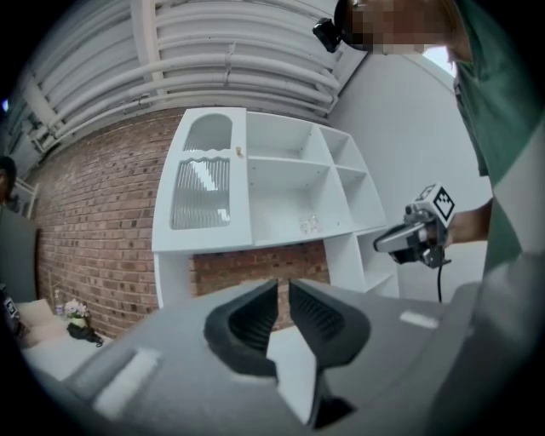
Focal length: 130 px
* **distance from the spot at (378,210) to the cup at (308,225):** 443mm
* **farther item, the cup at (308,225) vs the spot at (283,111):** The spot at (283,111)
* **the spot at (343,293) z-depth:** 73mm
